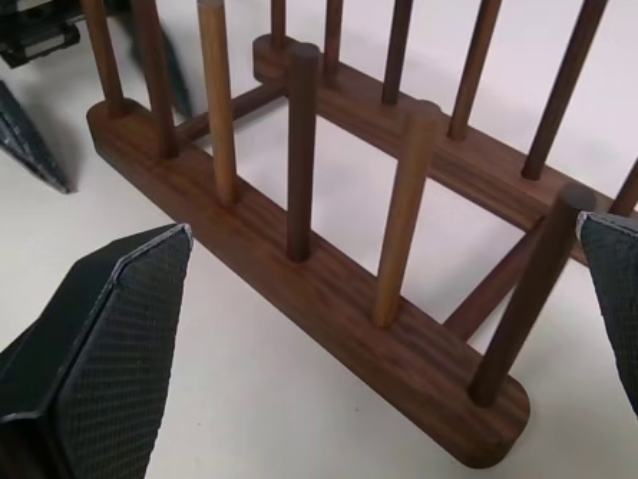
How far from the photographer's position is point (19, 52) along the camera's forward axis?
249 millimetres

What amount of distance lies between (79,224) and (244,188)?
7.1cm

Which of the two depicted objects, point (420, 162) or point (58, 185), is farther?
point (58, 185)

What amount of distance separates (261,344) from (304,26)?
0.236 meters

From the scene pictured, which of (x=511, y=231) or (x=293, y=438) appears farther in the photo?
(x=511, y=231)

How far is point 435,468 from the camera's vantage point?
6.67 inches

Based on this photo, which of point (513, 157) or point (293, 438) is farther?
point (513, 157)

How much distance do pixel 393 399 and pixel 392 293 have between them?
0.116ft

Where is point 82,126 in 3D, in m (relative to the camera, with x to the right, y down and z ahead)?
(-0.117, -0.056, 0.279)

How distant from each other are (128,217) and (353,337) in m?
0.115

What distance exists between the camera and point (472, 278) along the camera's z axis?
22.0cm

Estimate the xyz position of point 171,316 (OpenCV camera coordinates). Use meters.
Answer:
(-0.025, 0.013, 0.096)

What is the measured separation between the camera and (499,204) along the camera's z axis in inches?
9.62

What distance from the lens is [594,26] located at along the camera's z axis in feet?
0.613

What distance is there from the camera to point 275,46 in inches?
11.91

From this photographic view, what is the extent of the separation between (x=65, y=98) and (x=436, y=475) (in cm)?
25.1

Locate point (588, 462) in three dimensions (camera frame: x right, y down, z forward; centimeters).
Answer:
(8.0, 6.6, 17.1)

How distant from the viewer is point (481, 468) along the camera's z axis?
0.554ft

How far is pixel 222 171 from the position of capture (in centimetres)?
20.7

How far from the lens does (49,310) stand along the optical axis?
0.072 m

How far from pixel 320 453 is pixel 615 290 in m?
0.108
